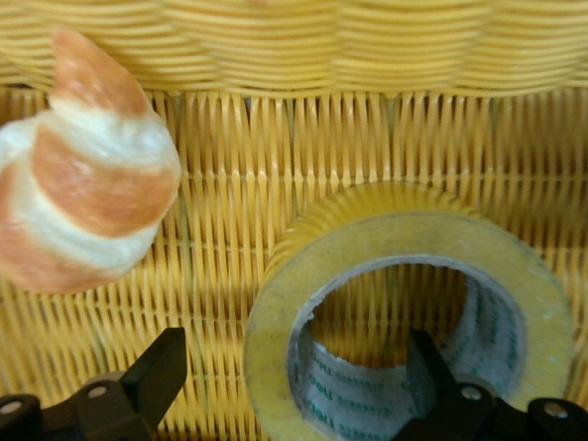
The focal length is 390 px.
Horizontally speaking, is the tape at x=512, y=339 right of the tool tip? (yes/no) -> yes
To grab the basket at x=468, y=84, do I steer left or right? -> right
